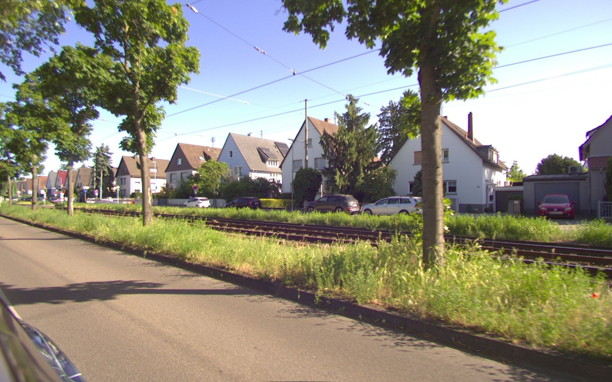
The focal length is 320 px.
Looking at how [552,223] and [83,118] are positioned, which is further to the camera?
[83,118]

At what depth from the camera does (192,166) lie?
5765 centimetres

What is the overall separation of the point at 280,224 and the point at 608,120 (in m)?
23.0

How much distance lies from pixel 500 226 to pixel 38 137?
29.0 metres

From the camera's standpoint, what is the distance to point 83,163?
18.6 meters

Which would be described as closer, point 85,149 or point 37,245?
point 37,245

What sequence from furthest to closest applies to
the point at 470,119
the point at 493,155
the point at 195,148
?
1. the point at 195,148
2. the point at 470,119
3. the point at 493,155

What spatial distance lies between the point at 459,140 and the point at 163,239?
26.8 meters

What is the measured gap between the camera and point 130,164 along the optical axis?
256 feet

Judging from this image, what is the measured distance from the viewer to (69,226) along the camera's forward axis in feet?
44.2

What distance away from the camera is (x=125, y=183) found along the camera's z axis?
255ft

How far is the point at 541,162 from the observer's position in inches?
1676

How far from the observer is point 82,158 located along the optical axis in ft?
59.4

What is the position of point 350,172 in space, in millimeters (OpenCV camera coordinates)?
(4247, -1496, 27546)

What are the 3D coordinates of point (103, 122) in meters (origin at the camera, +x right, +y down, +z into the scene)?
(-11.33, -3.75, 18.18)

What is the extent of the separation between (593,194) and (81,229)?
29.1m

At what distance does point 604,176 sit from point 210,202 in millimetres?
38535

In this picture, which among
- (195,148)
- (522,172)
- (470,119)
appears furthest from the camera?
(522,172)

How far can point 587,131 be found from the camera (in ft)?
82.5

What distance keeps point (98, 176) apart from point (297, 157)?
60699 mm

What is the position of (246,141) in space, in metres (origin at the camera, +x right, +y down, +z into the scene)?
(-8.86, -7.66, 51.29)

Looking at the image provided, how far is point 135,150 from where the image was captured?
1154 centimetres

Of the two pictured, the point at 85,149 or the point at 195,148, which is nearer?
the point at 85,149
